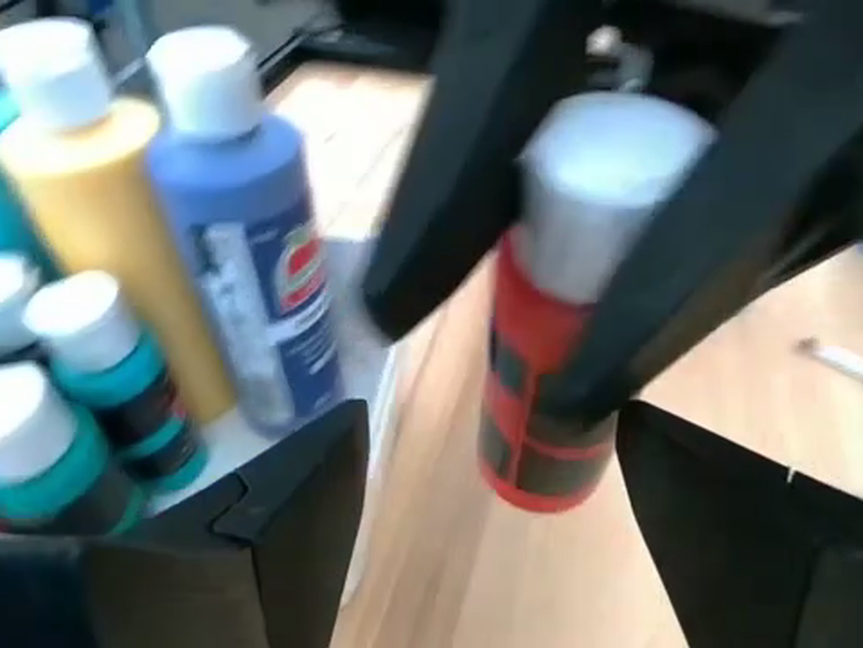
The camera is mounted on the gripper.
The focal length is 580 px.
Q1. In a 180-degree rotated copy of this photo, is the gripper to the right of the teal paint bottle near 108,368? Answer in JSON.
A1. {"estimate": "no"}

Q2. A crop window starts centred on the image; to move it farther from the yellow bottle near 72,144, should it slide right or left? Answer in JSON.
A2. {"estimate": "right"}

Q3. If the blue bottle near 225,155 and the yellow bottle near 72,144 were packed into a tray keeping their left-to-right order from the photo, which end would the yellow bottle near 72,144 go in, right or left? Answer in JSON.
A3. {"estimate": "left"}

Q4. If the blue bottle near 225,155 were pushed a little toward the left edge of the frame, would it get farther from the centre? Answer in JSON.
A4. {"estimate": "yes"}

